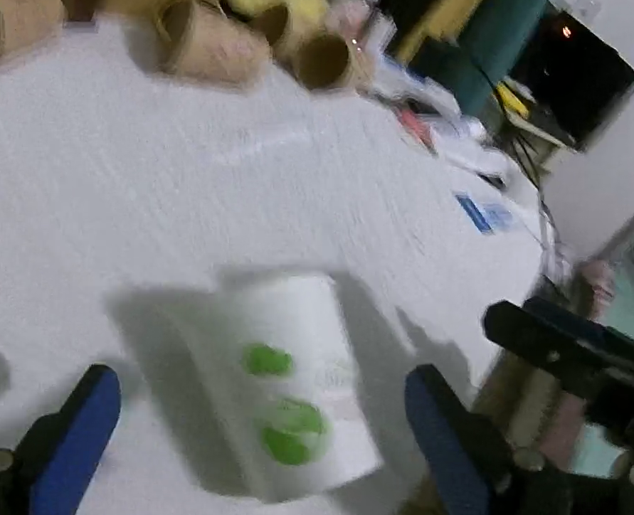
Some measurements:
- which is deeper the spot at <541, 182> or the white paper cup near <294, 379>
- The spot at <541, 182>
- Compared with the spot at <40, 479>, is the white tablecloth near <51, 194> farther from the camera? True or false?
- True
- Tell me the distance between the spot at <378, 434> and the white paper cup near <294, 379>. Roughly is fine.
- Roughly 100 millimetres
